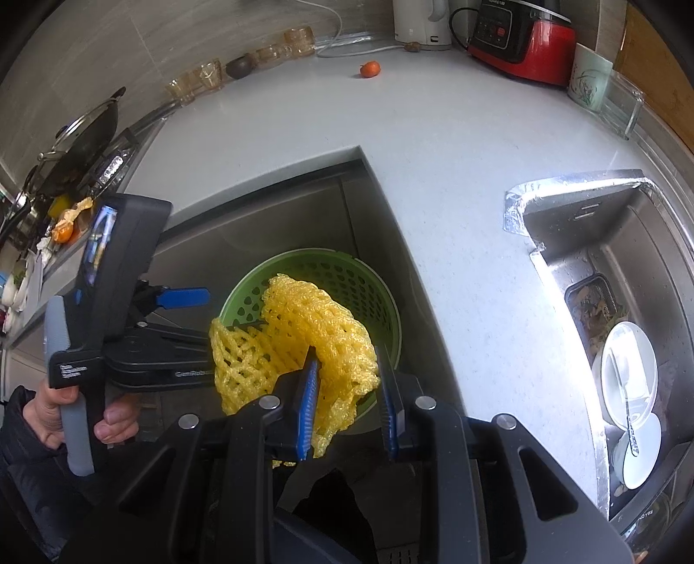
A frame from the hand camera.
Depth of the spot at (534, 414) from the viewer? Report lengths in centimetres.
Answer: It's roughly 12.5 cm from the lens.
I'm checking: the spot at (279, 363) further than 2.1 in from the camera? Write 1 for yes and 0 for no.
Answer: 1
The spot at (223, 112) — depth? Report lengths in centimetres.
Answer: I'd estimate 39.9 cm.
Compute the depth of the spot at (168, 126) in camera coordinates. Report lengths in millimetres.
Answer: That's 463 mm.
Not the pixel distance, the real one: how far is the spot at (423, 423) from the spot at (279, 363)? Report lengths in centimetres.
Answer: Best guess: 8.1 cm.
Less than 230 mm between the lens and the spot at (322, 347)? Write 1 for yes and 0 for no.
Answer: 1
